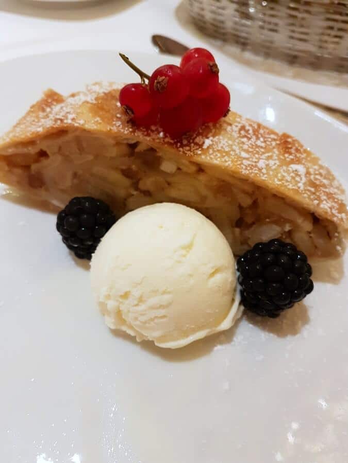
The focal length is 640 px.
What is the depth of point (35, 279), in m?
0.234
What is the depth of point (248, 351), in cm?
21.8
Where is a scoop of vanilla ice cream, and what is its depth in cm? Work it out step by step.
Location: (166, 275)
Endpoints: (101, 242), (238, 315)
Size in pixels = sqrt((238 - 101)**2 + (315 - 242)**2) = 155 px
Actual size ~ 5.4 cm
Distance = focal length * actual size / size in pixels = 640 * 5.4 / 155 = 22.3 cm
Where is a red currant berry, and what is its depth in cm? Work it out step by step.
Location: (168, 86)
Endpoints: (166, 64), (170, 107)
Size in pixels = sqrt((170 - 166)**2 + (107 - 64)**2) = 43 px
Actual size ~ 1.4 cm
Distance = focal length * actual size / size in pixels = 640 * 1.4 / 43 = 20.8 cm
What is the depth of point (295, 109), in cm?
27.7
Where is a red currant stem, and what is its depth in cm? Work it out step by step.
Location: (135, 68)
Endpoints: (118, 53), (149, 79)
Size in pixels = sqrt((149 - 118)**2 + (79 - 53)**2) = 40 px
Actual size ~ 1.4 cm
Distance = focal length * actual size / size in pixels = 640 * 1.4 / 40 = 22.4 cm
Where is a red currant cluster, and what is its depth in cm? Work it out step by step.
Location: (177, 95)
Endpoints: (122, 107), (222, 85)
Size in pixels = sqrt((222 - 122)**2 + (107 - 85)**2) = 102 px
Actual size ~ 3.6 cm
Distance = focal length * actual size / size in pixels = 640 * 3.6 / 102 = 22.6 cm
